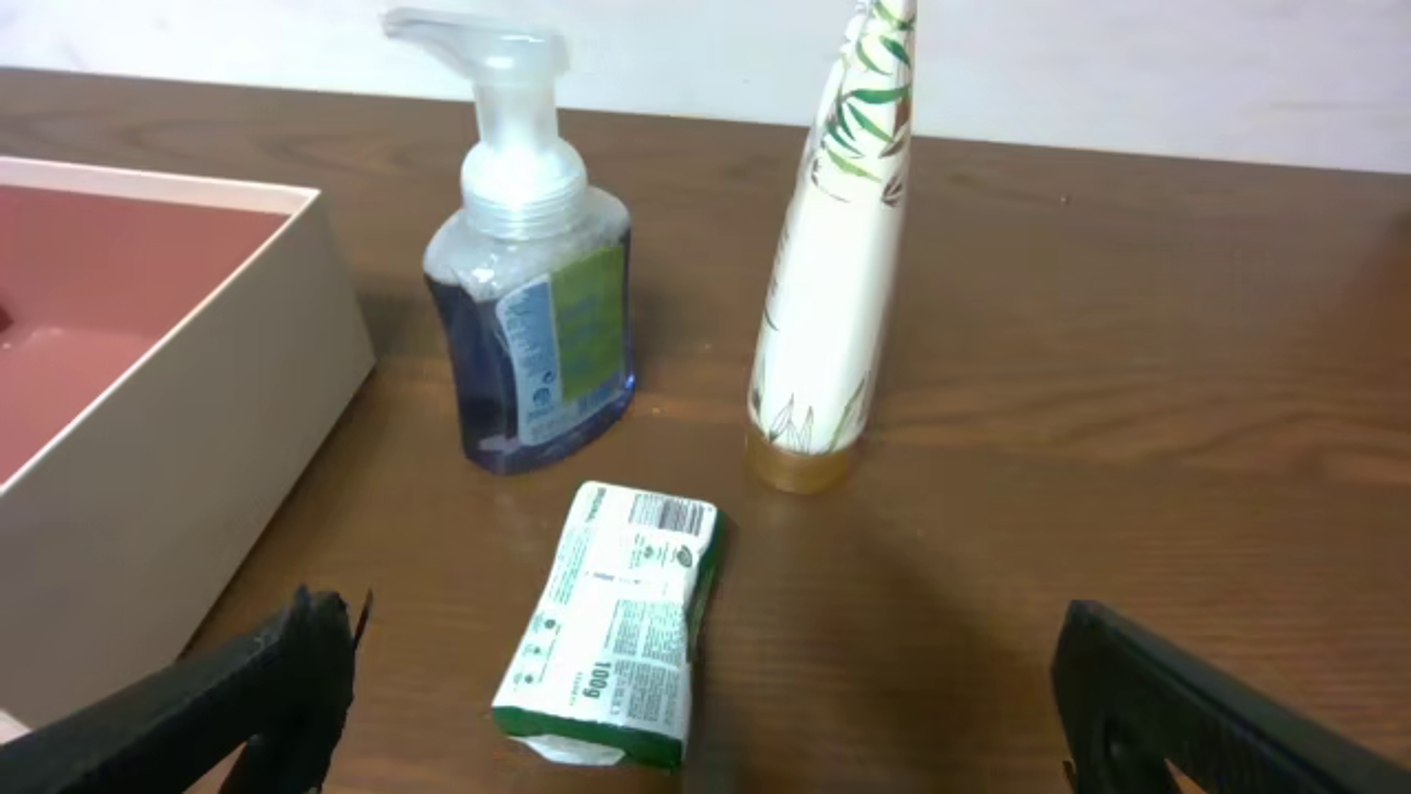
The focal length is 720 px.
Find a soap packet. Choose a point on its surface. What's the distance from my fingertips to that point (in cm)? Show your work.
Where the fingertips would meet: pixel (697, 656), depth ~ 9.5 cm
Soap packet: pixel (589, 704), depth ~ 19.9 cm
Ahead = object depth - fingertip depth = 19.9 - 9.5 = 10.4 cm
Right of the fingertips ~ -3.0 cm
Down from the fingertips ~ 5.2 cm
Distance = sqrt(ahead**2 + right**2 + down**2) = sqrt(10.4**2 + (-3.0)**2 + 5.2**2) = 12.0 cm
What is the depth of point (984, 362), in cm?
36.5
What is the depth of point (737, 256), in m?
0.428
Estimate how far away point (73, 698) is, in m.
0.199
